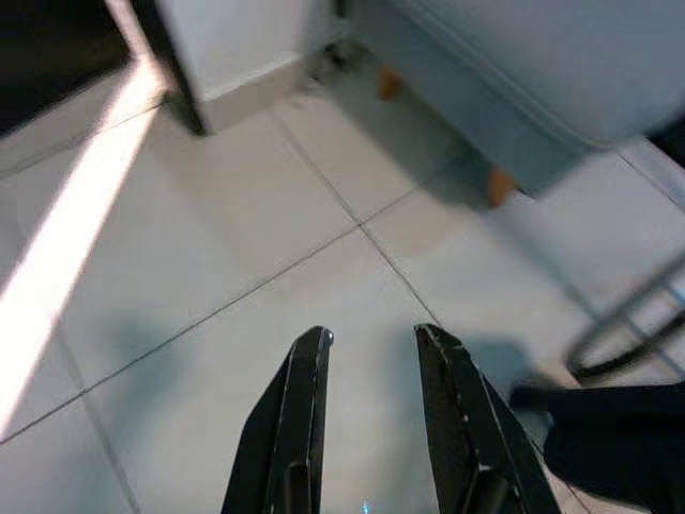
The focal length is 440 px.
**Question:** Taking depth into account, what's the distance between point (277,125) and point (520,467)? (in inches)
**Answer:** 38.2

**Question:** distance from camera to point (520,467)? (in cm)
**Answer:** 6.8

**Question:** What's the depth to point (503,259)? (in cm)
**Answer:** 88.1

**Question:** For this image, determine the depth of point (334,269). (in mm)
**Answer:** 847

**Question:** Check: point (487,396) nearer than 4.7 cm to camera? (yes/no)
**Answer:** No.

